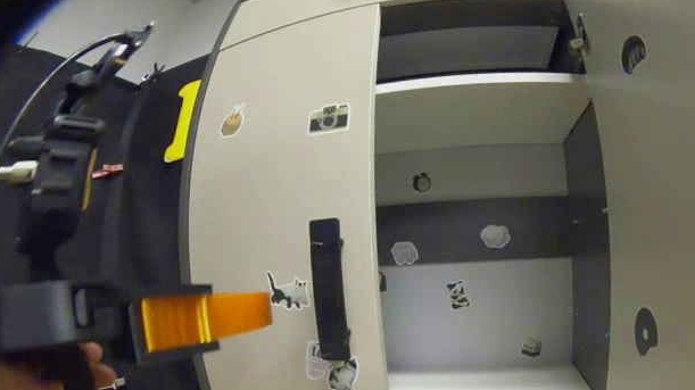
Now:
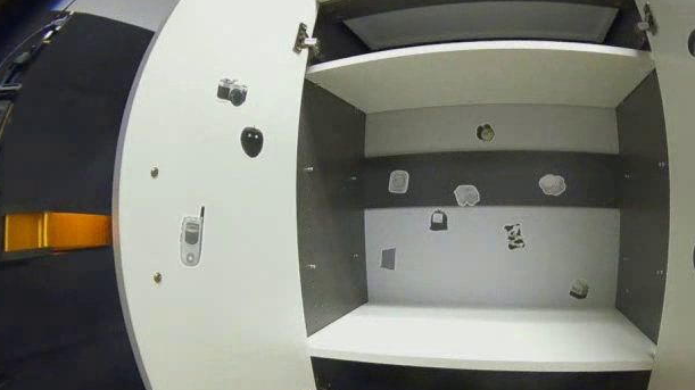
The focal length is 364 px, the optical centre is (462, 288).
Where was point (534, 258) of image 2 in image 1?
[480, 317]
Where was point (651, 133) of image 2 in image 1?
[595, 173]
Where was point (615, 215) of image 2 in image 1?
[566, 265]
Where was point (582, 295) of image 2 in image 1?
[535, 352]
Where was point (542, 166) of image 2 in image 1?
[483, 216]
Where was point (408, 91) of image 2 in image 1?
hidden
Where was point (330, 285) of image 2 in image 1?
hidden
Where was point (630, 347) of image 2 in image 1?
out of view
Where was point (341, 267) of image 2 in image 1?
hidden
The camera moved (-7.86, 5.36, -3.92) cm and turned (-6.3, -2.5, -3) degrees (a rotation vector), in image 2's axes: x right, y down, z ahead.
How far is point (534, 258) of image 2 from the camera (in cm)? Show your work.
Match in image 1: (480, 317)
Lens distortion: small
Corrected for the turn = (480, 317) rotated by (6.3, 2.5, 3) degrees = (495, 278)
Disparity in x = 495 - 534 = -39 px
Pixels from centre = 495 - 462 = 33 px
Depth = (focal length * move right - pixels from centre * move ahead) / disparity = (364 * (-7.86) - 33 * (-3.92)) / (-39) = (-2861.04 - (-129.36)) / (-39) = -2731.68 / (-39) = 70.0 cm
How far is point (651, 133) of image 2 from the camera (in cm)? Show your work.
Match in image 1: (595, 173)
Lens distortion: too large to triangulate
Depth ≈ 44.1 cm
